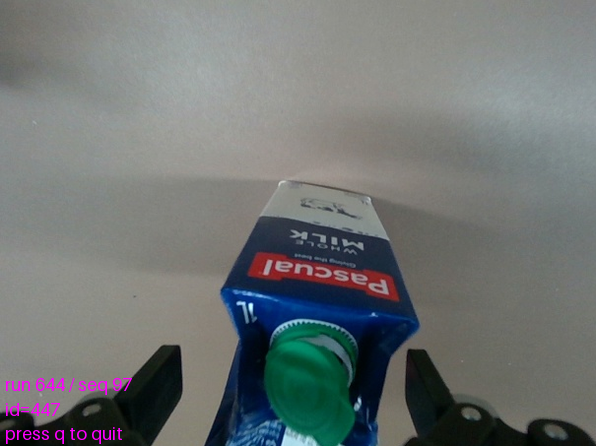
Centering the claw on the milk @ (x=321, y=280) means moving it one centimetre to the right and four centimetres up.
